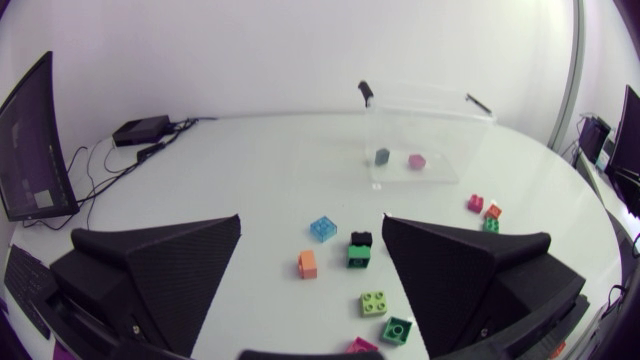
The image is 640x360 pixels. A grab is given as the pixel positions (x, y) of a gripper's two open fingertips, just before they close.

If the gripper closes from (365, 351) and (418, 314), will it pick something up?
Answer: Yes

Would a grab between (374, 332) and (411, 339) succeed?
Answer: Yes

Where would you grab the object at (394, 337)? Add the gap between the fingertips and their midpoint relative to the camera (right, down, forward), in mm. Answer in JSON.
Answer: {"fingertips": [[374, 326], [412, 338]], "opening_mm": 55, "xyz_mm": [106, 216, 215]}

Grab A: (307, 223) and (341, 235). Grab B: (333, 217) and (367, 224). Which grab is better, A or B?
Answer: A

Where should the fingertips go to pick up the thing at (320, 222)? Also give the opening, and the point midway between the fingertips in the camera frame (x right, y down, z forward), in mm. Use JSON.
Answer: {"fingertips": [[308, 218], [338, 246]], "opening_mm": 76, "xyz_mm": [20, 114, 365]}

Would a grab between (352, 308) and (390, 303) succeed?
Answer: Yes

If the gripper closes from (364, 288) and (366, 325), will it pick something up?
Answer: Yes

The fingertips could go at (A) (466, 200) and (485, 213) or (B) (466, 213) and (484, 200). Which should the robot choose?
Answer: B

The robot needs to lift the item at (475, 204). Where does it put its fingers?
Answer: [[463, 202], [484, 206]]

